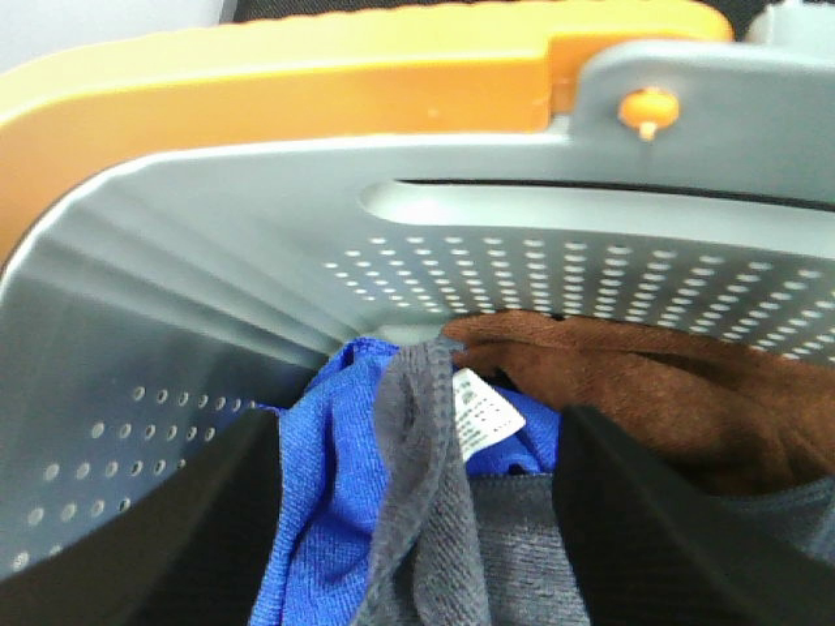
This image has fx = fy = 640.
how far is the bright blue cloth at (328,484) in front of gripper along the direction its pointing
5.3 cm.
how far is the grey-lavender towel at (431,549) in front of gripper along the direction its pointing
1.4 cm.
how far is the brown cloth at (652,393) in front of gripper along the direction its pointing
7.6 cm.
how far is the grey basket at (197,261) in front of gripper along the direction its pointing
5.6 cm.
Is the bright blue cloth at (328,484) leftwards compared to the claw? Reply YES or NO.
YES.
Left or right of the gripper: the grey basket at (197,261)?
Left.
